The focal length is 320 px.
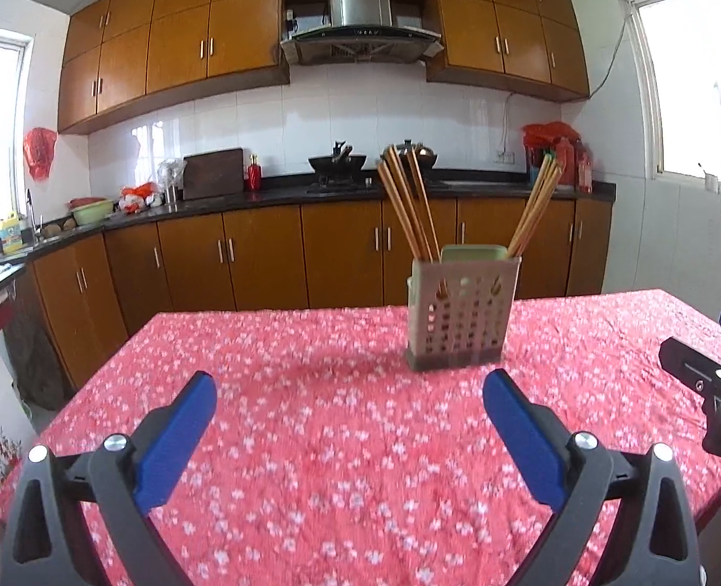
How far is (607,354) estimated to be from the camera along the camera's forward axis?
392mm

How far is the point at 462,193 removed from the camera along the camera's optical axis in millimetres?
1533

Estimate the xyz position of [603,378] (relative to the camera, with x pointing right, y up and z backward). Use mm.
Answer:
(335, -120, -342)

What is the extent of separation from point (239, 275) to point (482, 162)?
1.761m

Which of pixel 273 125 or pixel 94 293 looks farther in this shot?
pixel 273 125

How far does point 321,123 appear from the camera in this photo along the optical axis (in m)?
1.869

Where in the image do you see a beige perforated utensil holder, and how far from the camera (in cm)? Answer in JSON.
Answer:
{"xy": [462, 310], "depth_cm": 38.1}

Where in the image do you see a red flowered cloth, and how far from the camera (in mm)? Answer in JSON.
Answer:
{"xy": [331, 467], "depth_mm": 267}

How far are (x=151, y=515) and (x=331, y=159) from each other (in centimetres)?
164.6

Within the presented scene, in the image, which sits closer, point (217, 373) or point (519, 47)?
point (217, 373)

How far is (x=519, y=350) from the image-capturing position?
1.429 ft

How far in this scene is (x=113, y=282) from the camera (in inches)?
59.37

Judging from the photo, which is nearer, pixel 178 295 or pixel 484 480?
pixel 484 480

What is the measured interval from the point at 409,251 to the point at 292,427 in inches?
54.59

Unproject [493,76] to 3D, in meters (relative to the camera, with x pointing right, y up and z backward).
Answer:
(0.834, 1.331, -1.549)

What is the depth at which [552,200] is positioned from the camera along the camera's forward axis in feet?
5.193

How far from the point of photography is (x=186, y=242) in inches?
58.30

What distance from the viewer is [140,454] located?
61 mm
